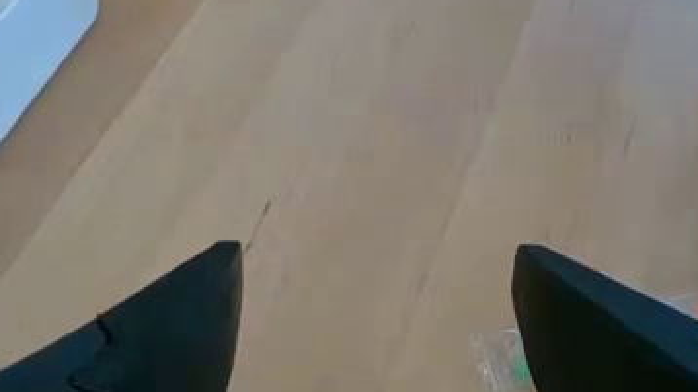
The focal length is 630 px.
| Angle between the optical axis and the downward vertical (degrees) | 26 |
